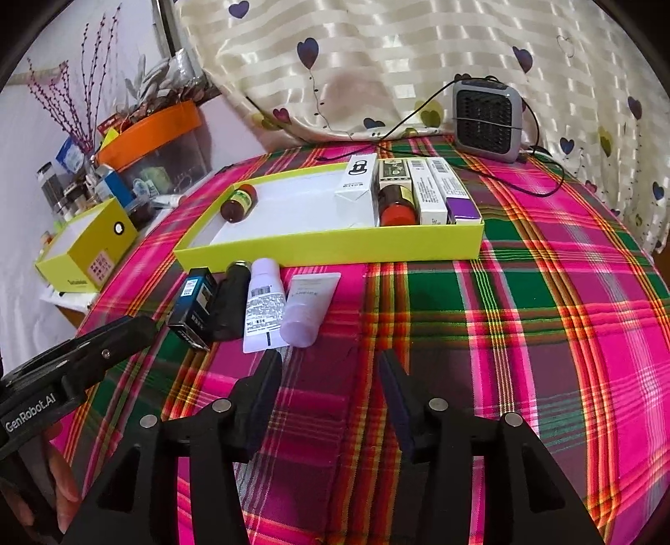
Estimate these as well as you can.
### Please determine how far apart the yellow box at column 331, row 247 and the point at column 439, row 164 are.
15.3 centimeters.

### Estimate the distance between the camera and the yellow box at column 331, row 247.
19.3 centimeters.

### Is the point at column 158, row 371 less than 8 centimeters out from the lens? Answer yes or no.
No.

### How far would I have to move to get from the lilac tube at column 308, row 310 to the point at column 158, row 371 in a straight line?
13.7 centimeters.

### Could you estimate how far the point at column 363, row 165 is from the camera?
23.5 centimeters.

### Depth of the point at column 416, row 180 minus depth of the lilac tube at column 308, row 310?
6.4 centimeters.

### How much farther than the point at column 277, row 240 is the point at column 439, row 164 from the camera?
3.6 centimeters.

